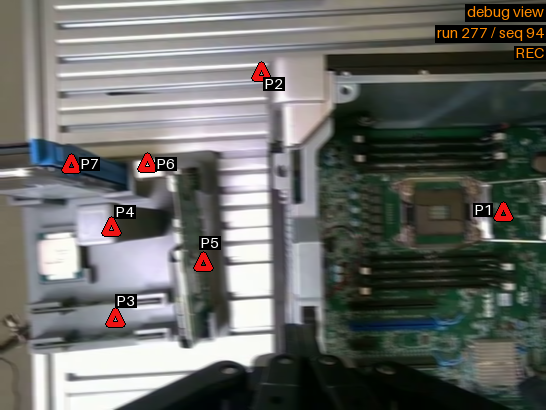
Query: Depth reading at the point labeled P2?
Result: About 0.39m
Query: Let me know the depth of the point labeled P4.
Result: About 0.23m
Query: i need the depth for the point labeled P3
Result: About 0.36m
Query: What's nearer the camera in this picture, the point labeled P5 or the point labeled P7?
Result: The point labeled P7
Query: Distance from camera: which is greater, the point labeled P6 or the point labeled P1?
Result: The point labeled P1
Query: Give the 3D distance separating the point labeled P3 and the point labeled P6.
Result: About 0.21m
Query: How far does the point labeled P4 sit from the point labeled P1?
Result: About 0.38m
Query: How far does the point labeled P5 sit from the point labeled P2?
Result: About 0.22m
